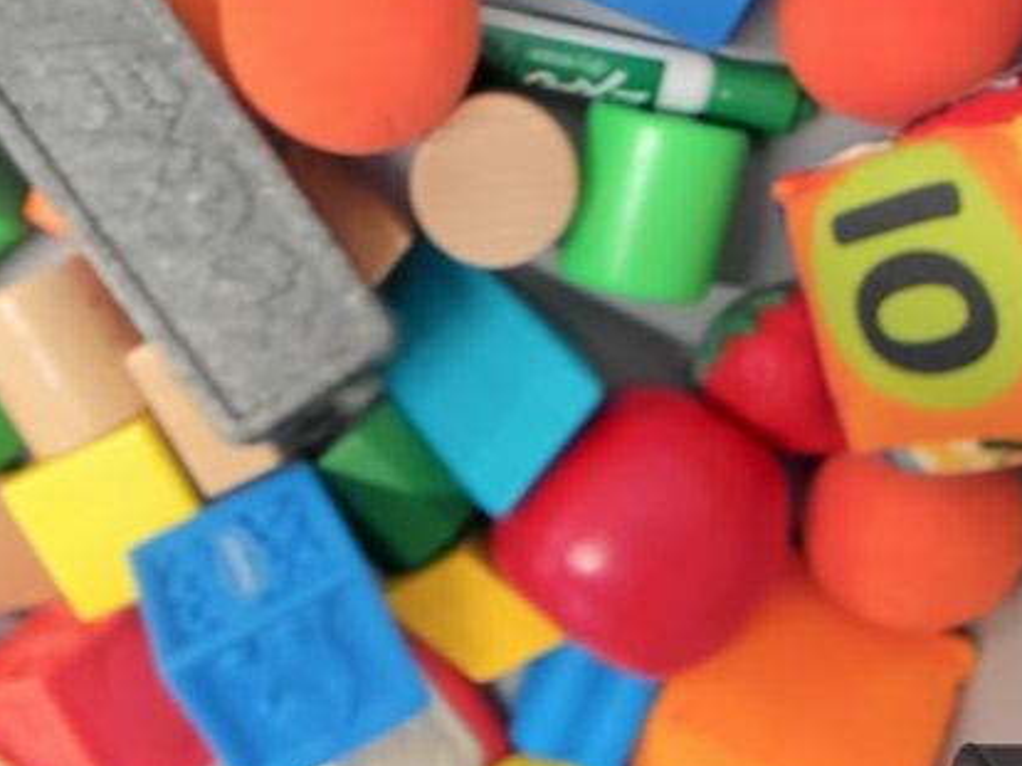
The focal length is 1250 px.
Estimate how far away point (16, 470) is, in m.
0.371
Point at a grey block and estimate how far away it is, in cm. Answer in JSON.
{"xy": [58, 35], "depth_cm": 30.0}
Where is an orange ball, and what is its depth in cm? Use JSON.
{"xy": [349, 11], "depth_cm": 27.7}
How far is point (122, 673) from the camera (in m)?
0.354
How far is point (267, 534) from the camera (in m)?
0.331
